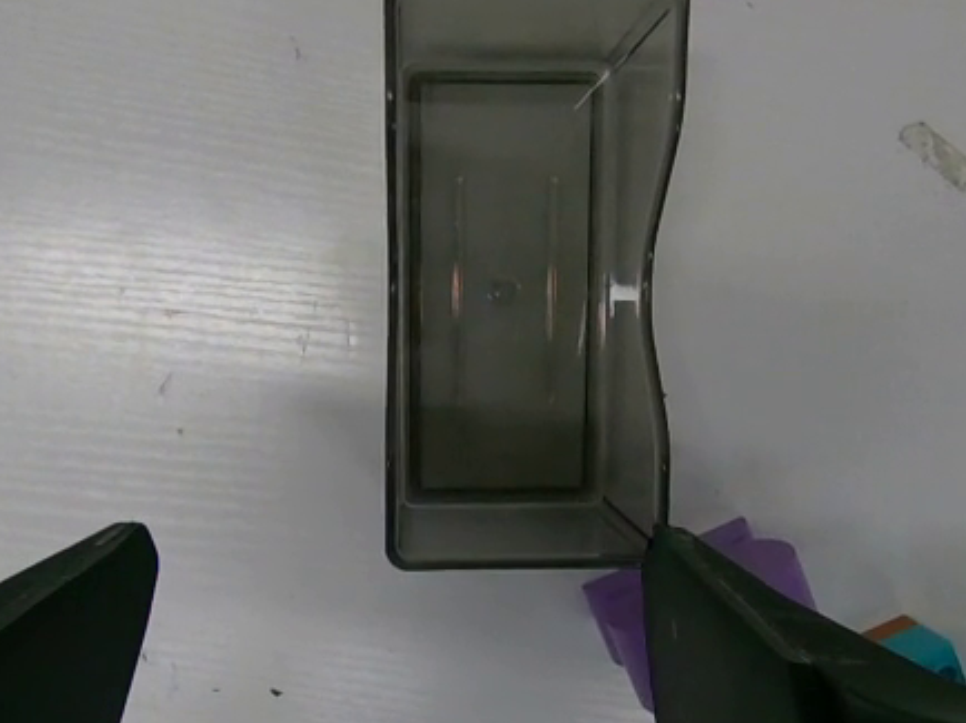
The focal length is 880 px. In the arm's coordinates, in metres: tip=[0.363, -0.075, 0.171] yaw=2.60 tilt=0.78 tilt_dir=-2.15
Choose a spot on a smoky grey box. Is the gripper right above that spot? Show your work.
Smoky grey box: pixel (533, 276)
Going straight down, the gripper lands at: (376, 449)
Offset right in the image ≈ 0.054 m
Offset up in the image ≈ 0.060 m
Image right, in the arm's axes = (cos(yaw), sin(yaw)) = (cos(2.60), sin(2.60)) = (-0.857, 0.516)
Image up, in the arm's axes = (-sin(yaw), cos(yaw)) = (-0.516, -0.857)
Move = offset right × image right + offset up × image up = 0.054 × (-0.857, 0.516) + 0.060 × (-0.516, -0.857) = (-0.077, -0.024) m
Target = tip + move = (0.363, -0.075) + (-0.077, -0.024) = (0.286, -0.099) m
Length of the move = √((-0.077)² + (-0.024)²) = 0.081 m
Lined up (within 0.02 m)? 0.081 ≥ 0.02, so no
